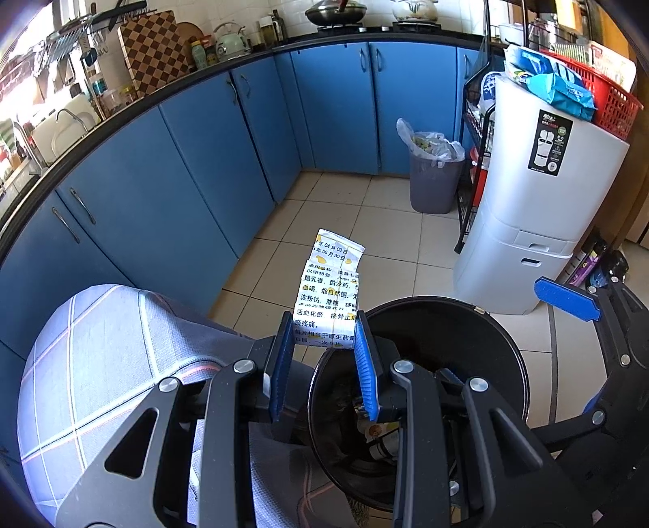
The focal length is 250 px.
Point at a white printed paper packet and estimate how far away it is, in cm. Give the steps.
Location: (327, 297)
Opposite edges: (300, 285), (358, 292)
Apparent size = √((358 − 300)² + (292 − 285)²) = 58 px
Actual size ≈ 2.9 cm
Distance = focal length × actual size / apparent size = 250 × 2.9 / 58 = 12.5 cm
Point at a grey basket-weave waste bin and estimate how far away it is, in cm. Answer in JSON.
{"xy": [433, 186], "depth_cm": 95.9}
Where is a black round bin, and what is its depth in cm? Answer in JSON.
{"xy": [438, 332], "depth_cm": 28.3}
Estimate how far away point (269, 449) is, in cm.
14.8
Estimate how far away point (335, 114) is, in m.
1.077
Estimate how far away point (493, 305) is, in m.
0.722
